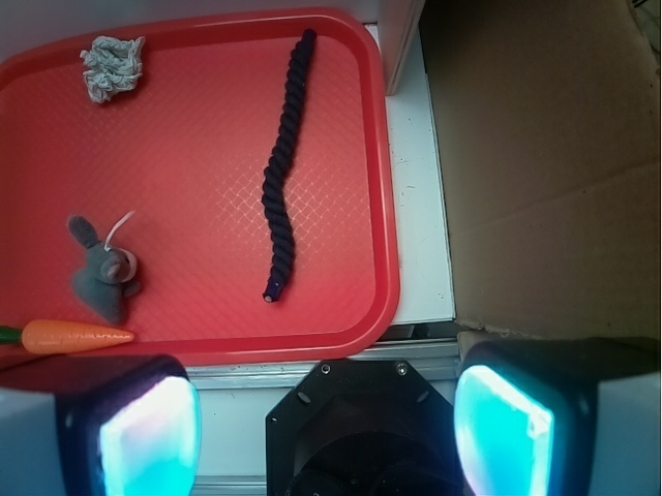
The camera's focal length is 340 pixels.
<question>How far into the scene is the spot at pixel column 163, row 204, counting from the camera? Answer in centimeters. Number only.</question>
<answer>29.5</answer>
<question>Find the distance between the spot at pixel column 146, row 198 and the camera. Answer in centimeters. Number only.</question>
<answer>29.6</answer>
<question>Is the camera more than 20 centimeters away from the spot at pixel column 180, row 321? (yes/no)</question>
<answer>Yes</answer>
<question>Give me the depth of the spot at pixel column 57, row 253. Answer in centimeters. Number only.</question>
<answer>29.4</answer>
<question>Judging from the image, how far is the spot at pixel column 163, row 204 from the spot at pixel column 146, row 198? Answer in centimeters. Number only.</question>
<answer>1.7</answer>
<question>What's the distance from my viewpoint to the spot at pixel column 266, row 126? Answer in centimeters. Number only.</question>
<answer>29.8</answer>
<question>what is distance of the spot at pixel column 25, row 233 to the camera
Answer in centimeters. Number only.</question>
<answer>29.7</answer>
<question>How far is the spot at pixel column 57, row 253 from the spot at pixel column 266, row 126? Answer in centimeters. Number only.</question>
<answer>22.0</answer>
